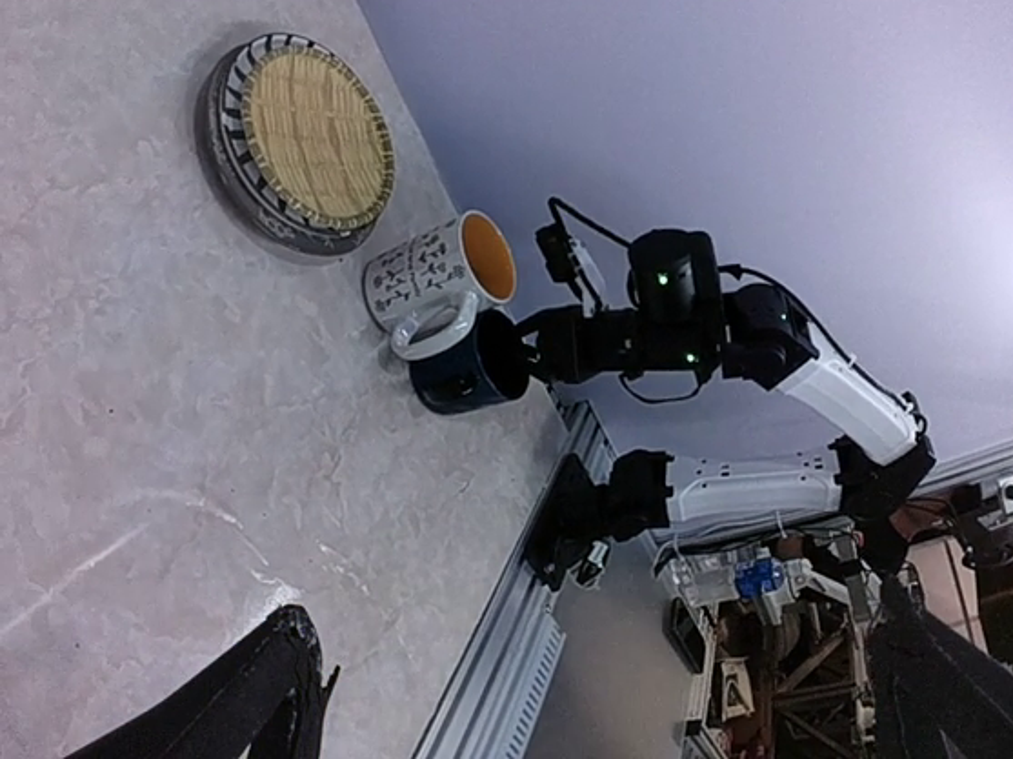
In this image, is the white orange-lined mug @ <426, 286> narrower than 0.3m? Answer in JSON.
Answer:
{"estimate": true}
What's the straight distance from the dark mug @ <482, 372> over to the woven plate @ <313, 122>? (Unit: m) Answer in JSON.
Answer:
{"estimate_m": 0.273}
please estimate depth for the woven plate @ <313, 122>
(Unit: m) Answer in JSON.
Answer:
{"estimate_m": 0.523}
